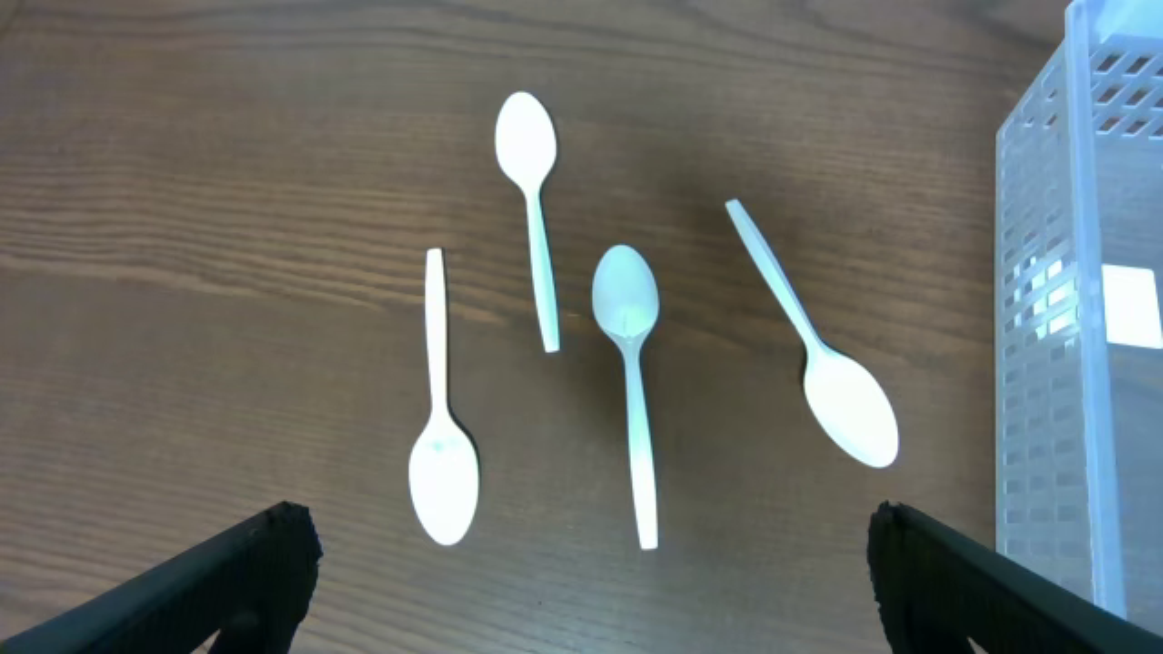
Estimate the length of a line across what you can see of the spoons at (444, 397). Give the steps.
True size ~ 16.3 cm
Opposite edges: (444, 258), (444, 544)
Apparent size = 544 - 258 = 286 px
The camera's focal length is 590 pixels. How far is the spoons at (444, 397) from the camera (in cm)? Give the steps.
Depth = focal length * true size / apparent size = 590 * 16.3 / 286 = 33.6 cm
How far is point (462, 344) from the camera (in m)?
0.341
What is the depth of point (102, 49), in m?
0.448
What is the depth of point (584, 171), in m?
0.370
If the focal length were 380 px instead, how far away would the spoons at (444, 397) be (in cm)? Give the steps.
Depth = focal length * true size / apparent size = 380 * 16.3 / 286 = 21.7 cm
